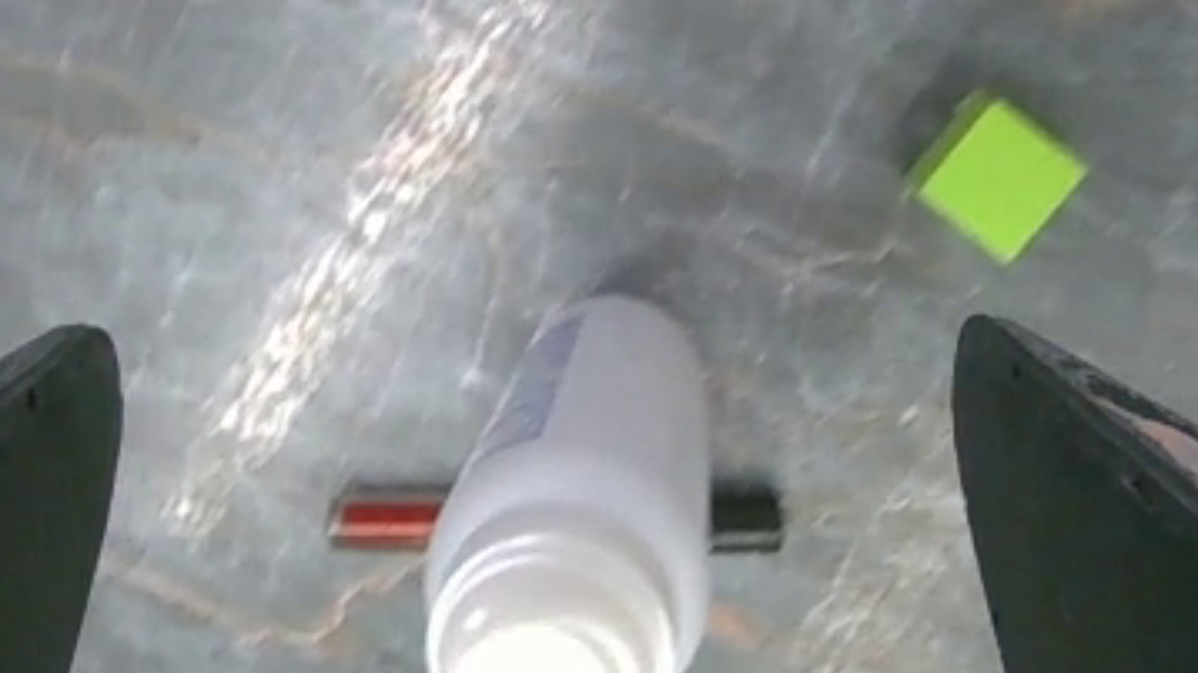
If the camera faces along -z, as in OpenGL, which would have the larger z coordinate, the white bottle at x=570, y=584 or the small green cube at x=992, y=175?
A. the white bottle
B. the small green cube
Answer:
A
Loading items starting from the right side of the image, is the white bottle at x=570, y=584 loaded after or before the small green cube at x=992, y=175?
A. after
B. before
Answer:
A
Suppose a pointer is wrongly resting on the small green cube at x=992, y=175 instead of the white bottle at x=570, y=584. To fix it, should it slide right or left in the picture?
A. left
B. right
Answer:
A
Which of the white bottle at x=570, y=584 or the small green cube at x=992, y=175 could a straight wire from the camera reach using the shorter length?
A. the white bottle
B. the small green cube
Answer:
A
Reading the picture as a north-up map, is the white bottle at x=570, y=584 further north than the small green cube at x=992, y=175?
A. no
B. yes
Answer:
A
